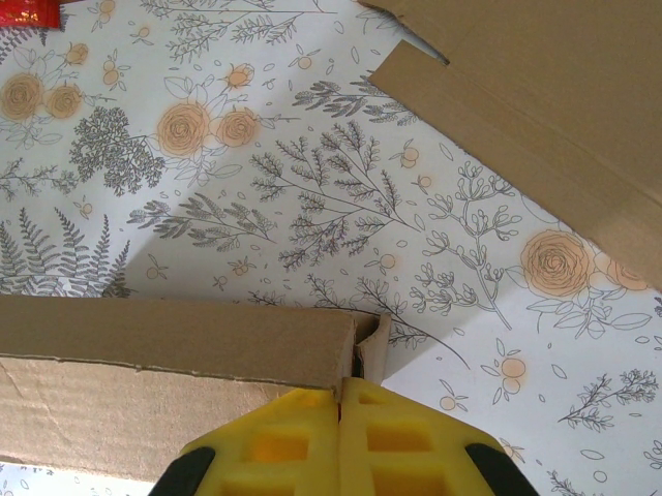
fingertips—the wallpaper at pixel x=201, y=149 distance, in m? Number only. Answer: 0.236
For alignment with the cardboard at pixel x=545, y=92, how should the TCP move sideways and vertically in the tool frame, in m? Number only. Count right and down as positive. Answer: [+0.127, -0.055]
How far is the cardboard at pixel x=545, y=92 in front of your fingers, counting only the direction they point, in m? Number only. Answer: 0.186
